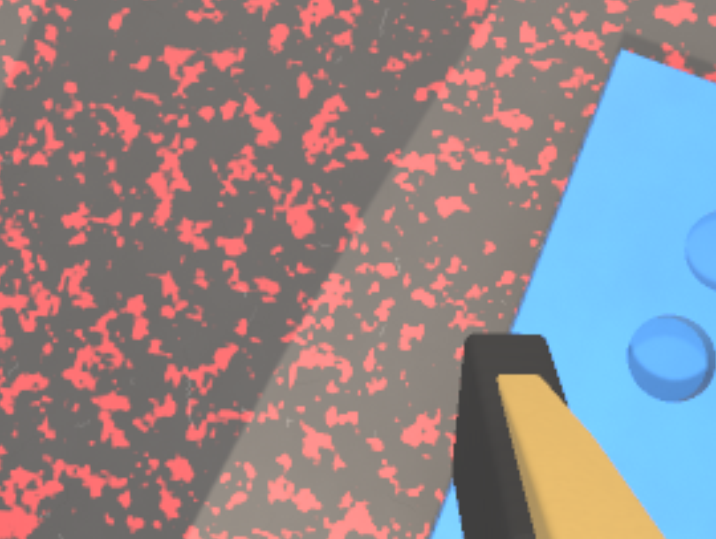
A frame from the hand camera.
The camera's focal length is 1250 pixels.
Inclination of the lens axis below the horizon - 84°
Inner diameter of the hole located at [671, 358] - 3 cm
